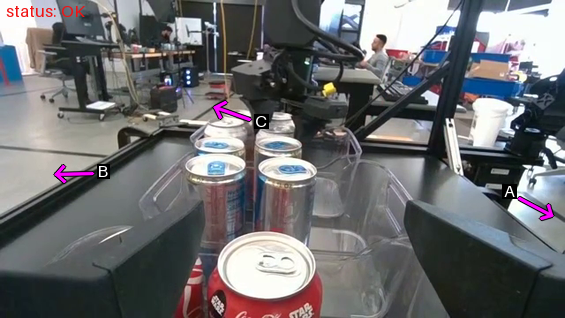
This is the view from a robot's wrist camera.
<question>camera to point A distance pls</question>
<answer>217 cm.</answer>
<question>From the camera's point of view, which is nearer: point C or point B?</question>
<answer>Point B.</answer>
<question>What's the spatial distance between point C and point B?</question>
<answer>251 cm.</answer>
